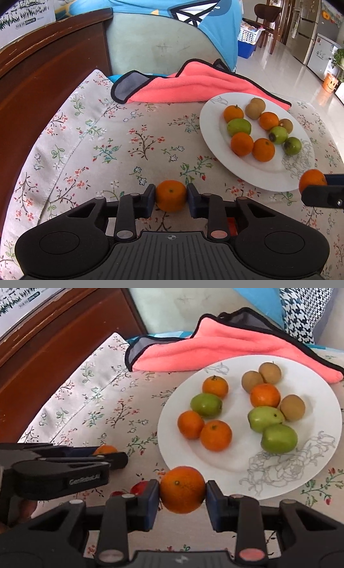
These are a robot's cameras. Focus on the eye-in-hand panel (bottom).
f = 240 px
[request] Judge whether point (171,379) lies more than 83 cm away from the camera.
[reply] No.
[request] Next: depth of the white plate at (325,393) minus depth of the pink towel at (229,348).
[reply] Close to -10.1 cm.
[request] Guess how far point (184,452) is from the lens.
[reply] It's roughly 24.8 cm from the lens.
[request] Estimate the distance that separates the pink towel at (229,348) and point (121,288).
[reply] roughly 29.9 cm
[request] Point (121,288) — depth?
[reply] I'd say 45.0 cm.
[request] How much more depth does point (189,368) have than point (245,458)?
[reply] Approximately 13.0 cm.
